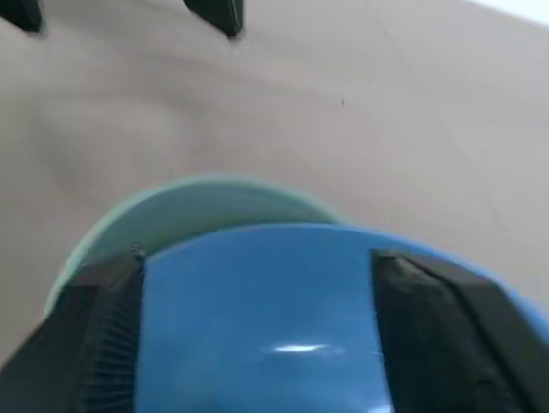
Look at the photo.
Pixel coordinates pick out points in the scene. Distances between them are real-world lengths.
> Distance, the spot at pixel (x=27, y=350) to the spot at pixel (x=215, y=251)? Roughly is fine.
11 cm
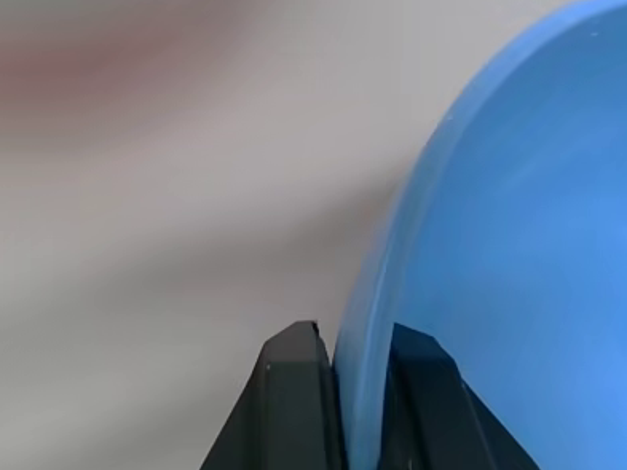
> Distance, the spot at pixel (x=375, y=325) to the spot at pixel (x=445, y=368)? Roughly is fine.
1 cm
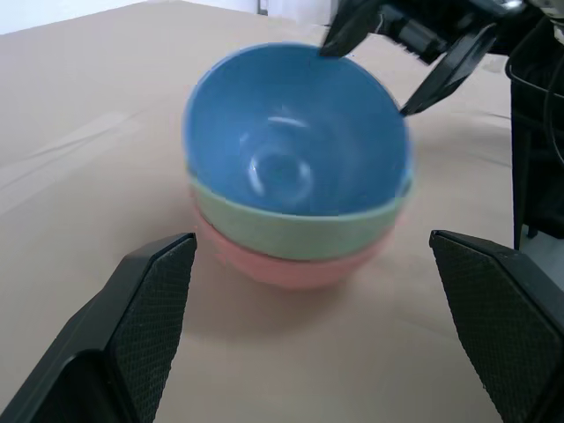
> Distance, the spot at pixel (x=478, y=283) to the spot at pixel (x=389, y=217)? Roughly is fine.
11 cm
